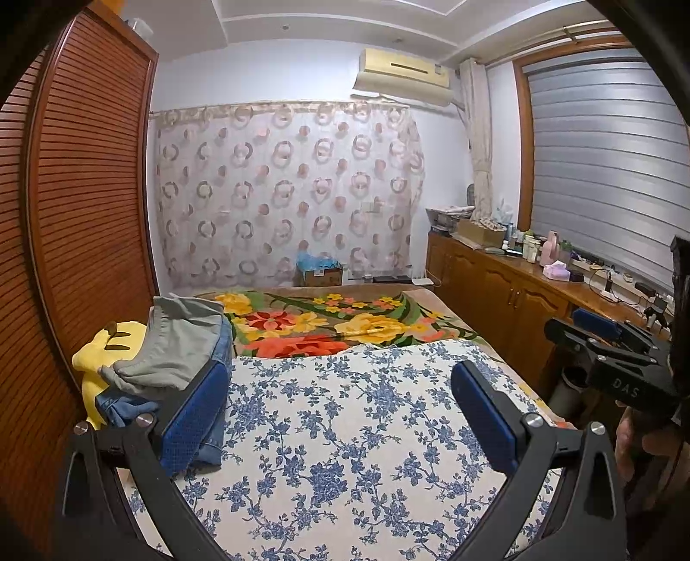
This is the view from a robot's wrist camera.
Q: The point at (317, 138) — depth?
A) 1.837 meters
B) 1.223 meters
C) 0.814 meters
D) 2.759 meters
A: A
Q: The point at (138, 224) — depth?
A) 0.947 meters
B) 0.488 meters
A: A
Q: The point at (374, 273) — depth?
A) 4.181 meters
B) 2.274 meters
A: B
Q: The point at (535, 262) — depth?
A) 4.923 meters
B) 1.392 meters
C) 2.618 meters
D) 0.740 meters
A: B
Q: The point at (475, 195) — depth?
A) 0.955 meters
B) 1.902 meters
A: B
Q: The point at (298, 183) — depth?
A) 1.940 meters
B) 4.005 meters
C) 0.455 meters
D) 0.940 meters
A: A
